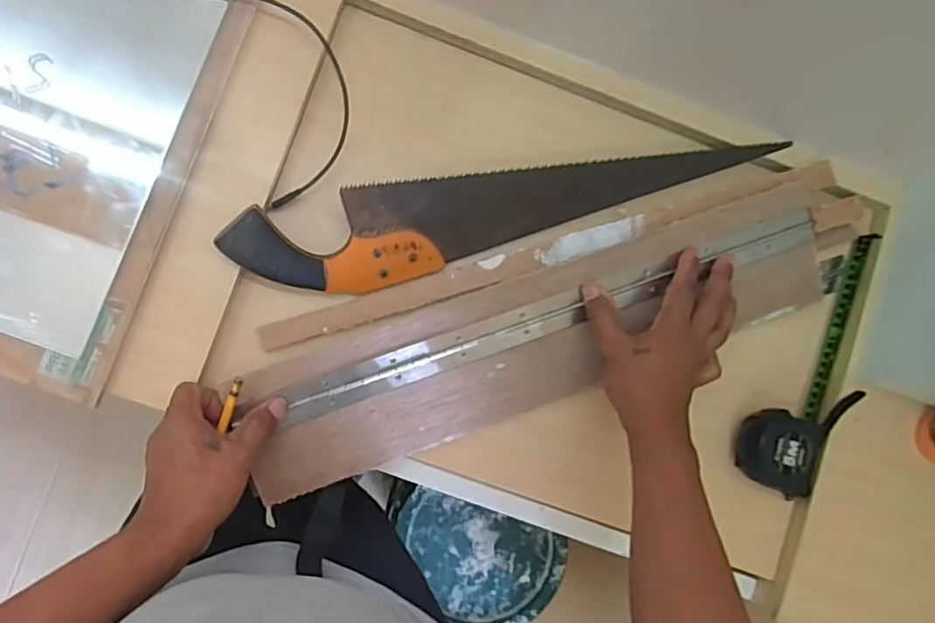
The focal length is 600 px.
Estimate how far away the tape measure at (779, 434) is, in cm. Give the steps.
Edges: (880, 235), (746, 476)
Real span ≈ 26.2 cm
Span in pixels = √((880 - 746)² + (476 - 235)²) = 276 px
Distance from the camera = focal length × real span / span in pixels = 600 × 26.2 / 276 = 57.0 cm
